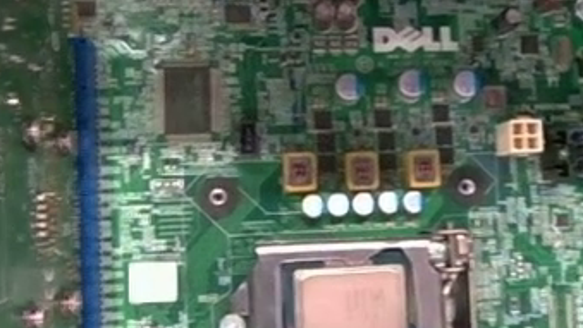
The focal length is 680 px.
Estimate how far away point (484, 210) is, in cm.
21.1
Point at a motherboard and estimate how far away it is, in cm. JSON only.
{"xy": [179, 225], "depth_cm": 20.0}
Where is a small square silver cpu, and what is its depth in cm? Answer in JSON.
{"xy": [351, 308], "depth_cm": 19.8}
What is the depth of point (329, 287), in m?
0.198
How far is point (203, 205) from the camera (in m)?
0.201
